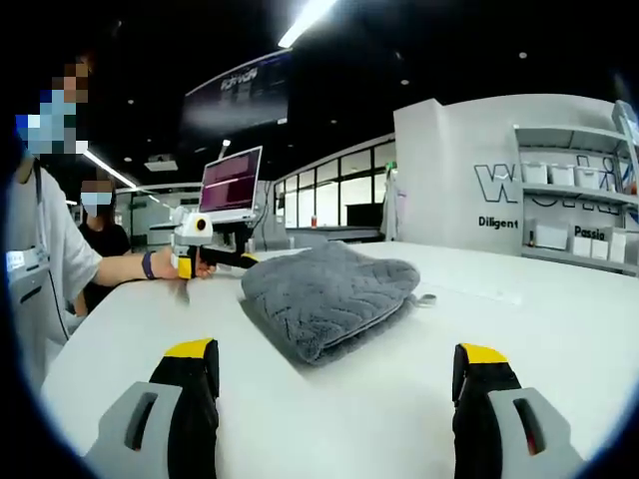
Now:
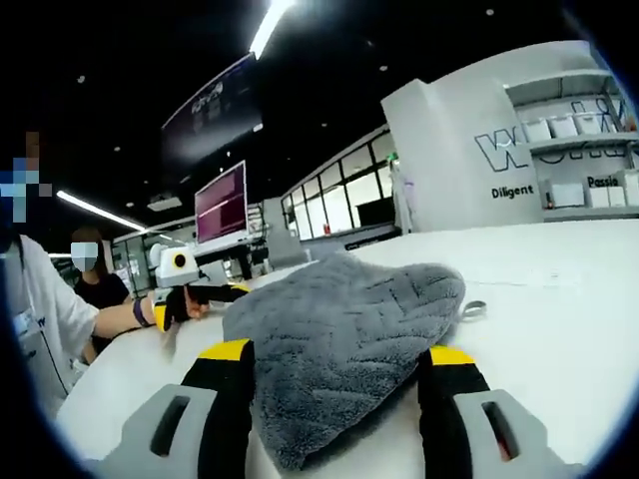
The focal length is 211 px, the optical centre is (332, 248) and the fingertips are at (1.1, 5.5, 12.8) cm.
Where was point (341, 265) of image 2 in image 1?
[342, 252]
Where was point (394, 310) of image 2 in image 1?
[373, 281]
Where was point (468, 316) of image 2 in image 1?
[423, 303]
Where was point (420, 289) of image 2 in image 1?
[391, 273]
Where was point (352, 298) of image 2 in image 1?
[348, 271]
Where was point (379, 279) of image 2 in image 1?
[366, 263]
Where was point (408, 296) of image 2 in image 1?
[383, 275]
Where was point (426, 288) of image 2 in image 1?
[395, 273]
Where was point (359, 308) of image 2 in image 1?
[353, 277]
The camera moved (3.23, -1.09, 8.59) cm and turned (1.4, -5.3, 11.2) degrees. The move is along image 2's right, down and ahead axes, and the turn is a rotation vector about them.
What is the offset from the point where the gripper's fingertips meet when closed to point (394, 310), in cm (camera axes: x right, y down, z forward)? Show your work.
Match in image 1: (373, 281)
Lens distortion: too large to triangulate
Depth by eye ≈ 13.4 cm
Right of the camera ≈ 4.3 cm
Down from the camera ≈ 4.2 cm
Offset = (right, down, depth) - fingertips = (4.3, 4.2, 13.4) - (1.1, 5.5, 12.8) = (3.2, -1.3, 0.6) cm
Would closing now pinch that exact spot? maybe
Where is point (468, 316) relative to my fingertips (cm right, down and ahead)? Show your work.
Match in image 1: (423, 303)
Lens distortion: too large to triangulate
Depth by eye ≈ 17.2 cm
Right of the camera ≈ 13.8 cm
Down from the camera ≈ 6.9 cm
Offset = (right, down, depth) - fingertips = (13.8, 6.9, 17.2) - (1.1, 5.5, 12.8) = (12.7, 1.4, 4.4) cm
Would closing now pinch that exact spot? no
